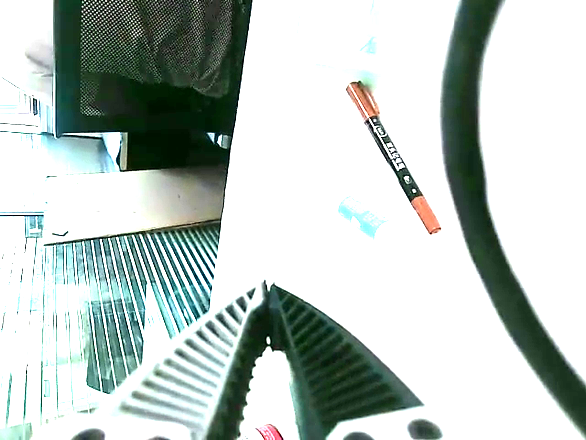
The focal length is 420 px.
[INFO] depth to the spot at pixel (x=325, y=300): 373 millimetres.
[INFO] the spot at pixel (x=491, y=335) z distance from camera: 237 millimetres.
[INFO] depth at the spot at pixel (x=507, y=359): 230 millimetres.
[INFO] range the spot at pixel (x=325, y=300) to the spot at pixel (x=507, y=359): 167 millimetres.
